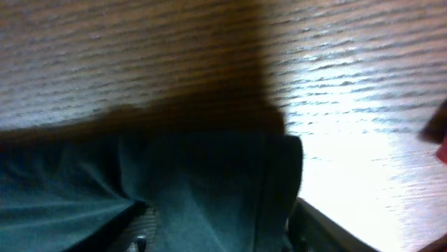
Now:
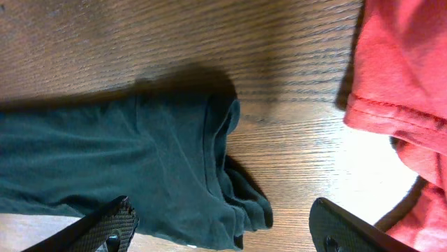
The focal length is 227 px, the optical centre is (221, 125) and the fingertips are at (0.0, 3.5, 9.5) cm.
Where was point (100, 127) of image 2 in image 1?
[48, 193]
